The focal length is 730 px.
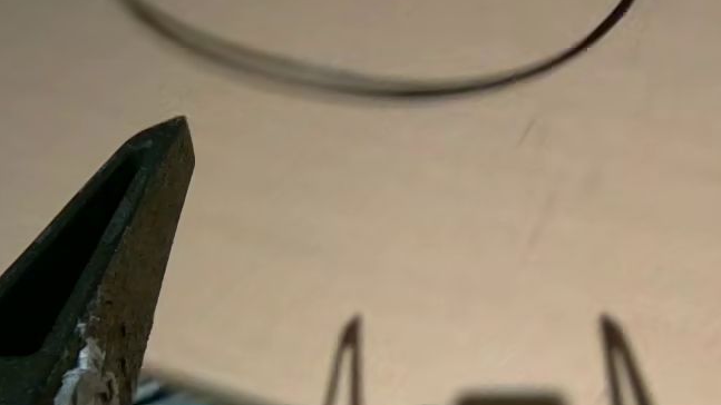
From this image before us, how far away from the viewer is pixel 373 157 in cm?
37.3

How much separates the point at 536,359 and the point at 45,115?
0.968 feet

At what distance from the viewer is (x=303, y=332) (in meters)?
0.329

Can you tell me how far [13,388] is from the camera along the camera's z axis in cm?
7.2

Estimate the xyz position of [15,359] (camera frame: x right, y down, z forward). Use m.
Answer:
(-0.034, 0.016, 0.075)

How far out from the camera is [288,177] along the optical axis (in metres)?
0.373

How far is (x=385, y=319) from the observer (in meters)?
0.327

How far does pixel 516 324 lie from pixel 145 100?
0.237 meters

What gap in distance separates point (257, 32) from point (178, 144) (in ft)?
1.079

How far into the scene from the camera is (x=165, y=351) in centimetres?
33.3

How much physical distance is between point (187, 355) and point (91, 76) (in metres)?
0.186

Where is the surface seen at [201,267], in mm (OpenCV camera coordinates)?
(-75, 31, 353)

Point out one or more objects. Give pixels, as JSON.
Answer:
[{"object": "ethernet cable", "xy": [364, 89]}]

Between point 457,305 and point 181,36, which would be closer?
point 457,305

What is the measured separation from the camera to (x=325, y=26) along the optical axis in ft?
1.399

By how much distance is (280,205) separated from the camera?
1.196 feet

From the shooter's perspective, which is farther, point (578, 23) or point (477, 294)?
point (578, 23)

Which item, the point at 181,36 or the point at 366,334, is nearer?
the point at 366,334
